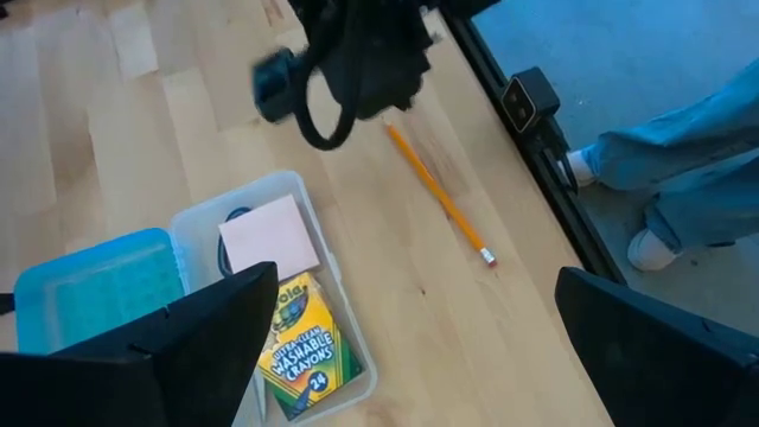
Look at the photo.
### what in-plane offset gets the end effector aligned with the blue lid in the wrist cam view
11.7 inches left, then 5.5 inches down

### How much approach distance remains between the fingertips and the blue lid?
8.6 inches

